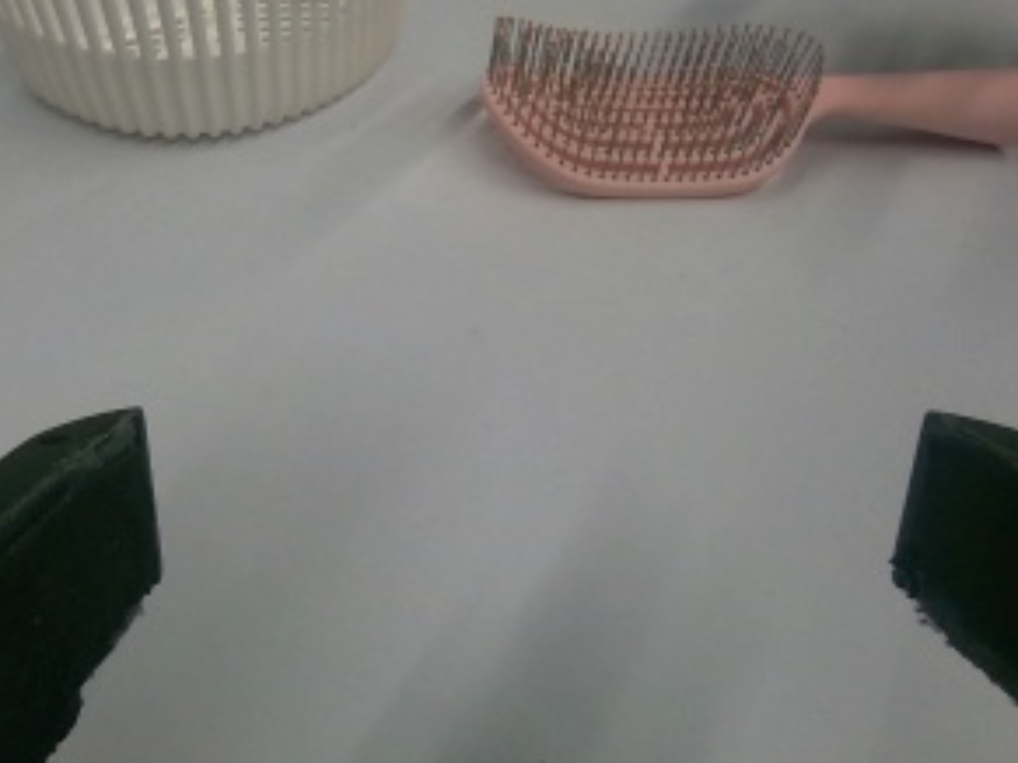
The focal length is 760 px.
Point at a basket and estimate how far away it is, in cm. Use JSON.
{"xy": [173, 50], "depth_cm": 22.7}
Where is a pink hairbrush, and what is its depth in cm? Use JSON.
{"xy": [641, 113], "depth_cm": 27.7}
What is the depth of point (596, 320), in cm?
22.5
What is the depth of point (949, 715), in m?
0.161
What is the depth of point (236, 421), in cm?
19.0
